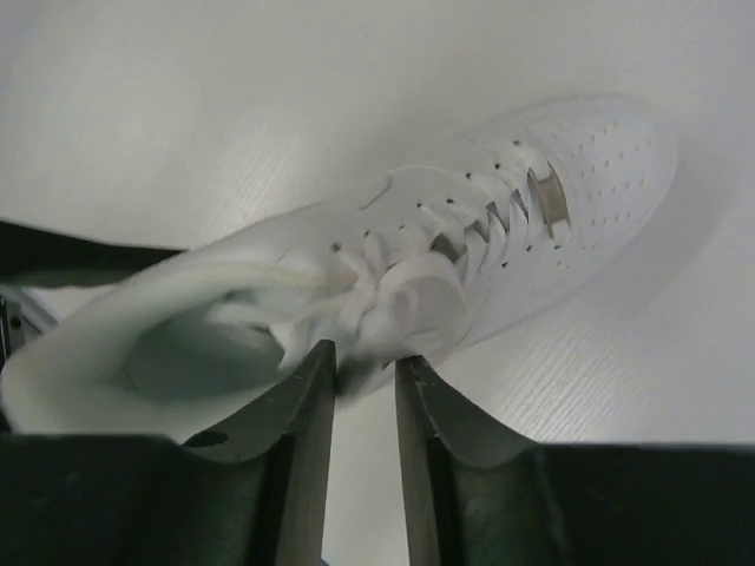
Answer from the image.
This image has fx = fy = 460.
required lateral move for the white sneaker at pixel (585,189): right
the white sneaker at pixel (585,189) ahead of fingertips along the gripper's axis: 113 millimetres
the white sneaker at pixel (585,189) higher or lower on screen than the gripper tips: higher
